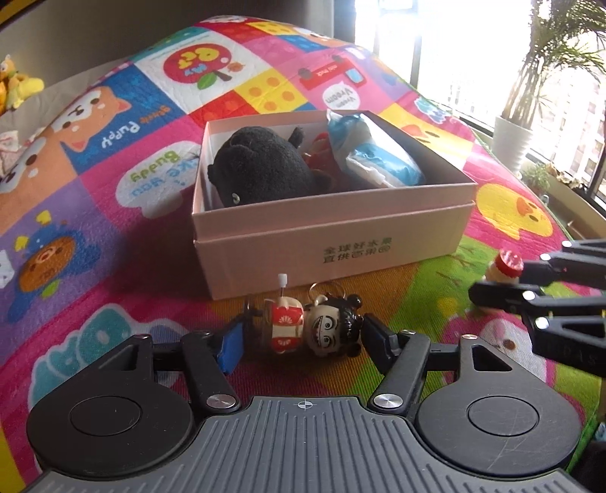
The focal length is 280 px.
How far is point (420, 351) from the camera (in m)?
0.08
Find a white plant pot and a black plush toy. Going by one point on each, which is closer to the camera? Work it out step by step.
White plant pot: pixel (510, 146), depth ≈ 135.6 cm
Black plush toy: pixel (257, 165), depth ≈ 17.8 cm
Depths: 17.8 < 135.6
Answer: black plush toy
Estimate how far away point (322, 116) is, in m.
0.28
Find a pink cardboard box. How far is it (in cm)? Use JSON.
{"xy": [318, 238], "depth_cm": 16.7}
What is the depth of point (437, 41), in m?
1.97
